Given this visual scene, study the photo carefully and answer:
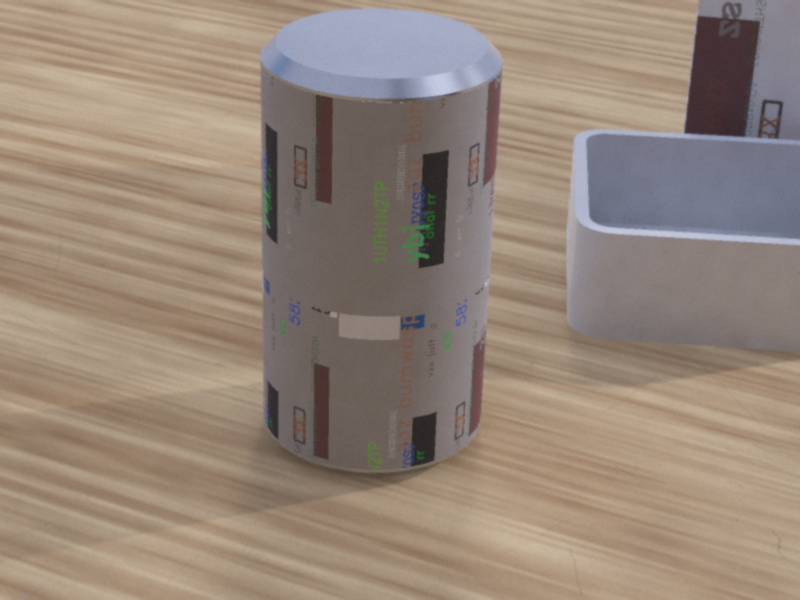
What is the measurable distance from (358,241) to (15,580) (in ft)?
0.415

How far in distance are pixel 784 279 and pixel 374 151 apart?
178 millimetres

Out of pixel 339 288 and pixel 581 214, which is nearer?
pixel 339 288

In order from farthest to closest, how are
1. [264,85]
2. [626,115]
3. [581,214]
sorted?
[626,115] > [581,214] > [264,85]

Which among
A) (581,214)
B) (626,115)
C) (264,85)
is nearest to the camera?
(264,85)

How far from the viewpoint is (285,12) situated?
2.862ft

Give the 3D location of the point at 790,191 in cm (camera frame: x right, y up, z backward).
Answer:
(14.6, 4.1, -63.6)

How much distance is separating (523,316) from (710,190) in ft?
0.337

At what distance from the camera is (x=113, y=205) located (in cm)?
65.5

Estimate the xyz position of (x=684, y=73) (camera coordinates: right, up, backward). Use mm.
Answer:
(135, 108, -808)

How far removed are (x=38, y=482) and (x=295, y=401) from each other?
0.077 meters

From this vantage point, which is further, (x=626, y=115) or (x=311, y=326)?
(x=626, y=115)

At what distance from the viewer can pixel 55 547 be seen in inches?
18.03

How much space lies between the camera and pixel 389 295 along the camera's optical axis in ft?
1.514

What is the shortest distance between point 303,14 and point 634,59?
17.2 centimetres

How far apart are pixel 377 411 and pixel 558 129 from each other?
0.957ft

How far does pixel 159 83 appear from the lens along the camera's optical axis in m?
0.775

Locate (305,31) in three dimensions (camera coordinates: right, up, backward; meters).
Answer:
(-0.026, 0.074, -0.468)

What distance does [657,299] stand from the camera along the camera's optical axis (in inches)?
22.16

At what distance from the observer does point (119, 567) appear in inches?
17.75

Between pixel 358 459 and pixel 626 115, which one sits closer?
pixel 358 459

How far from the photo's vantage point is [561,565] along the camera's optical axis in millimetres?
458

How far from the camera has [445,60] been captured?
1.478ft
